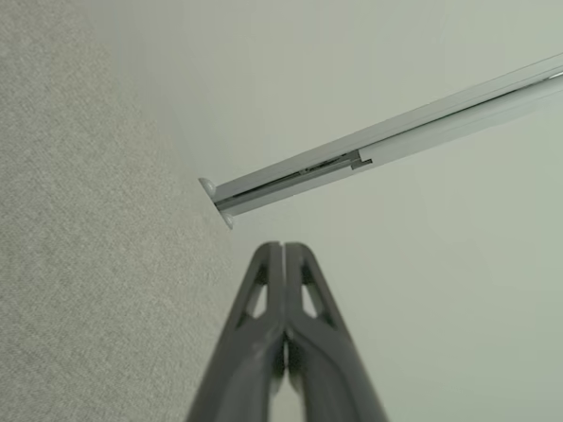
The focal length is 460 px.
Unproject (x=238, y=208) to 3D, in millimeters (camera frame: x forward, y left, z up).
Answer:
(836, 75, 3)

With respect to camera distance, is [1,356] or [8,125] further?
[8,125]

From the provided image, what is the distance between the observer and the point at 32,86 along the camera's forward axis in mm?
257

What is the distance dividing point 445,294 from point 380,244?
0.186 meters

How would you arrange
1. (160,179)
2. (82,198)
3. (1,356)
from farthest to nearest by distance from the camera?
1. (160,179)
2. (82,198)
3. (1,356)

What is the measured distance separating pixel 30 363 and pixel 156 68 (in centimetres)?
59.3

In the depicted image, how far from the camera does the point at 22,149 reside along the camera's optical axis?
0.756 feet

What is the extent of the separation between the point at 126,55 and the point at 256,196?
308mm

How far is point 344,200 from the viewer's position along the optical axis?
2.671ft

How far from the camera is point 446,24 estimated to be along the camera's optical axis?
66.0cm

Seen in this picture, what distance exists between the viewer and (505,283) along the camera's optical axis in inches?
35.23

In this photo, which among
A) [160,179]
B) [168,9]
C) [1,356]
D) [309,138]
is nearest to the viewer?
[1,356]

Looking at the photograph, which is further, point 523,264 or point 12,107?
point 523,264

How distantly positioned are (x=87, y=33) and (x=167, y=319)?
0.219 m

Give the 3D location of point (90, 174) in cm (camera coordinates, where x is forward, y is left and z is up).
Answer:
(27.4, 11.1, 2.1)

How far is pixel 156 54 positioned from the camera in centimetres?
69.7

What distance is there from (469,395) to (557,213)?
1.679ft

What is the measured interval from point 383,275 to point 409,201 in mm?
171

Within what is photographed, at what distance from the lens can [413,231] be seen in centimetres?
84.2

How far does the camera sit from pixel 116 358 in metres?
0.237

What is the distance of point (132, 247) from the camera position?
285 mm

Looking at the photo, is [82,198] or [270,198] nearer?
[82,198]

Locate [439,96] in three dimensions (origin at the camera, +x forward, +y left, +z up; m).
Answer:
(0.715, -0.246, 0.178)
